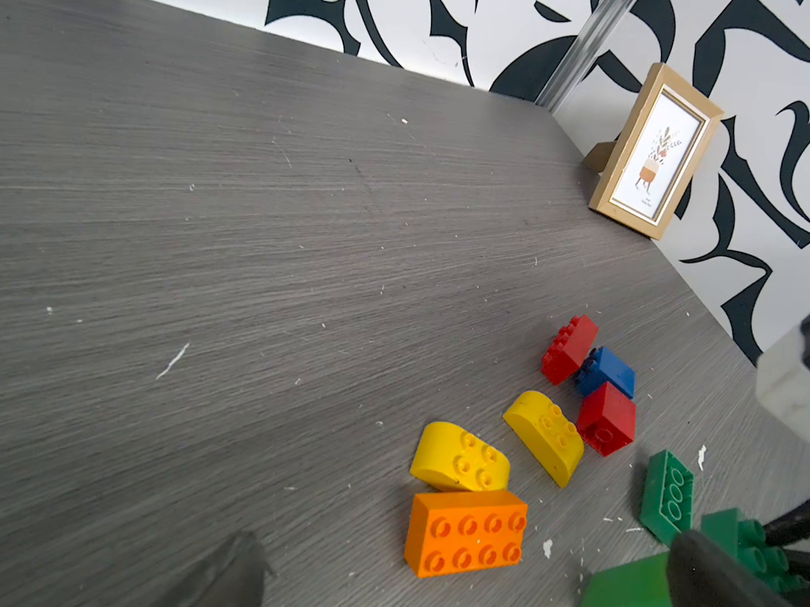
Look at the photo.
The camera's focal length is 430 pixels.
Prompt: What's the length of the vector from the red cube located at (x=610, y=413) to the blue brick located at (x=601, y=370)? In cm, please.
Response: 3.8cm

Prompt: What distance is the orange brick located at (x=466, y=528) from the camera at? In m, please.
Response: 0.218m

